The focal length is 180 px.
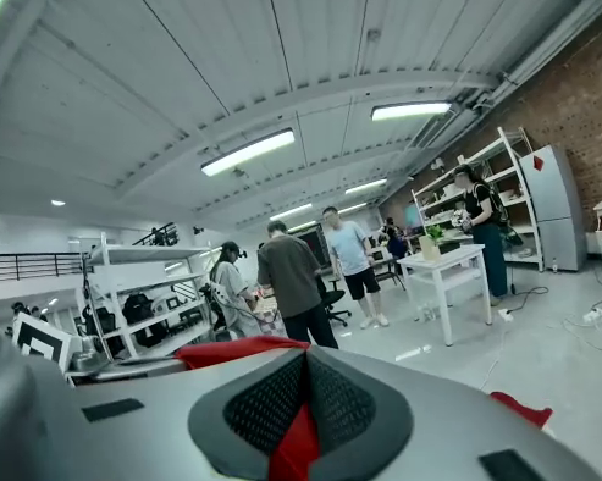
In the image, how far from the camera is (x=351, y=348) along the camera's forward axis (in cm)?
179.4

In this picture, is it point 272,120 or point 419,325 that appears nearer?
point 419,325

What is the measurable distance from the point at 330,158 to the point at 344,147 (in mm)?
386

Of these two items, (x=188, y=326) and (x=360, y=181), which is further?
(x=360, y=181)

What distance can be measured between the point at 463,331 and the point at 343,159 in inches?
135.83

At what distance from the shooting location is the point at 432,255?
133.7 centimetres

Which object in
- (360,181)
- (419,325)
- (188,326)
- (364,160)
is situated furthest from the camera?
(360,181)

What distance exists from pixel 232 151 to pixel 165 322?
8.933 feet

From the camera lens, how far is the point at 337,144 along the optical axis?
3.113 meters

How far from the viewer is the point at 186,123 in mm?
1663

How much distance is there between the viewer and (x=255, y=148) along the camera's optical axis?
1968 millimetres

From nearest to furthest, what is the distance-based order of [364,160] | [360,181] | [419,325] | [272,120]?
1. [419,325]
2. [272,120]
3. [364,160]
4. [360,181]

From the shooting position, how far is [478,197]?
54.86 inches

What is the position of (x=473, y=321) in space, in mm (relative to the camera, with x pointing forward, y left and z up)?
(1290, -1717, -767)

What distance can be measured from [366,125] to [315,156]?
1.068 meters

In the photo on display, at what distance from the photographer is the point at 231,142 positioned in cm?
223.6

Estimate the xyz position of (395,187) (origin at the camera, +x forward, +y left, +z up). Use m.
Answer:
(4.733, -2.585, 1.528)

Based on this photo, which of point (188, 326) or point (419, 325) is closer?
point (419, 325)

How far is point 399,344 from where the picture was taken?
1517mm

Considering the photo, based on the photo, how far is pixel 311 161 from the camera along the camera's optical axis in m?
3.493

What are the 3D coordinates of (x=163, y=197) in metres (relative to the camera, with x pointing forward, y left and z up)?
(2.788, 2.363, 0.790)

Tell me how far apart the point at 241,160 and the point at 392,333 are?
2.664m

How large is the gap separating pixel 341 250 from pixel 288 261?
1036 mm
